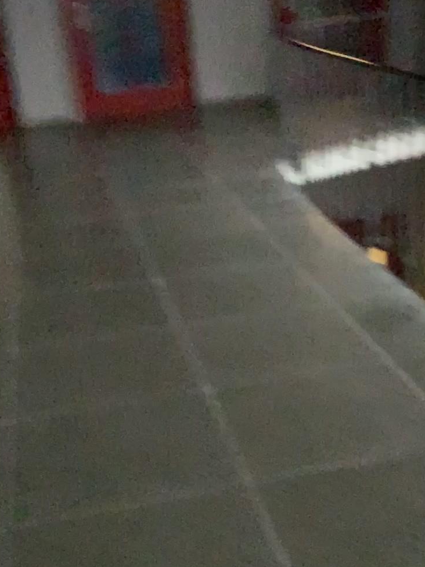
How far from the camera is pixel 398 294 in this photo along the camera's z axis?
405 centimetres

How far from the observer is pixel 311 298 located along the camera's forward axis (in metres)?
4.08

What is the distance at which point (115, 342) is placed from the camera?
3771 millimetres

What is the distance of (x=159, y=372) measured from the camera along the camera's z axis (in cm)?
345

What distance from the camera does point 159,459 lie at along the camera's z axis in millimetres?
2820

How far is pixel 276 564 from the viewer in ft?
7.40

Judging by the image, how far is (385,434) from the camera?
9.38ft

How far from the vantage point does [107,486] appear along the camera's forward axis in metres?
2.70

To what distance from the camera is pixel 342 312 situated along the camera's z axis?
12.8 feet
